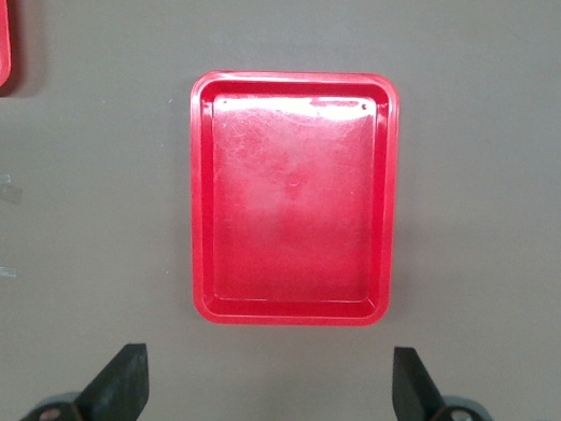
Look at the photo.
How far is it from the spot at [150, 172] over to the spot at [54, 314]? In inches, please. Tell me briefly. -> Taking depth into account, the spot at [150, 172] and the spot at [54, 314] are 9.9 in apart.
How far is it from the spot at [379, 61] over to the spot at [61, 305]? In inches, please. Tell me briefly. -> Taking depth into account, the spot at [379, 61] and the spot at [61, 305] are 21.9 in apart.
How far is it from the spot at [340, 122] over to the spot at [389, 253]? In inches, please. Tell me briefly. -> Taking depth into account, the spot at [340, 122] and the spot at [389, 253] are 7.4 in apart.
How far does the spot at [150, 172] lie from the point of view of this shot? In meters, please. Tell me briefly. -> The range from the camera to the spot at [150, 172] is 0.575 m.
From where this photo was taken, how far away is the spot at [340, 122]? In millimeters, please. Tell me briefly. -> Along the camera's viewing axis, the spot at [340, 122] is 551 mm out.
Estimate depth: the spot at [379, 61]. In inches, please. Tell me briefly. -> From the viewpoint of this photo, the spot at [379, 61] is 21.2 in away.
